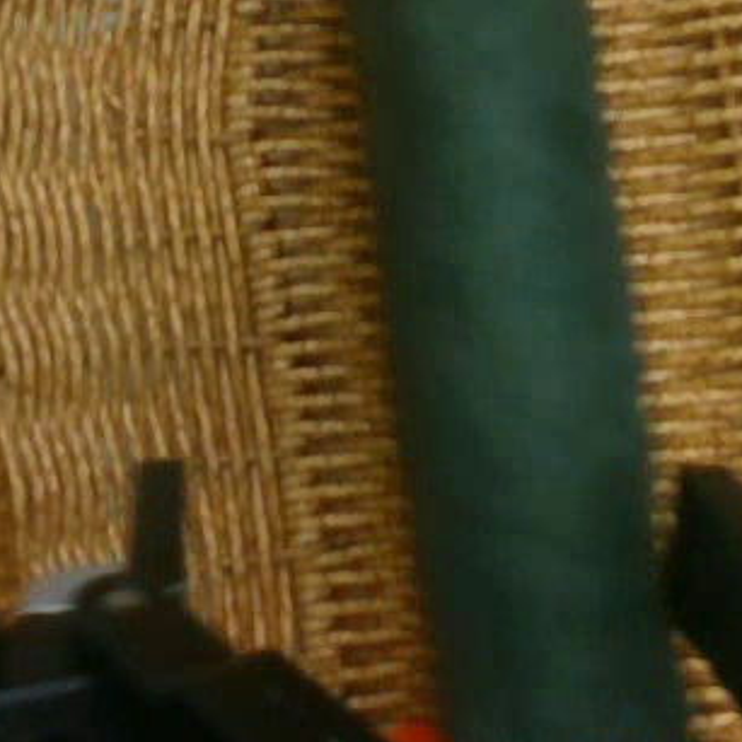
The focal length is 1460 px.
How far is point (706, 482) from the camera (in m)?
0.175
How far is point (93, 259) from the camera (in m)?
0.268
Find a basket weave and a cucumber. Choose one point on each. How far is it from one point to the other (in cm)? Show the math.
Basket weave: pixel (105, 107), depth ≈ 27.1 cm
Cucumber: pixel (470, 22), depth ≈ 23.5 cm
Offset across the image ≈ 6.1 cm
Depth offset = 27.1 − 23.5 = 3.6 cm
Straight-line distance = √(offset across the image² + depth offset²) = √(6.1² + 3.6²) = 7.1 cm
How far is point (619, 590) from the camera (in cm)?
21.9
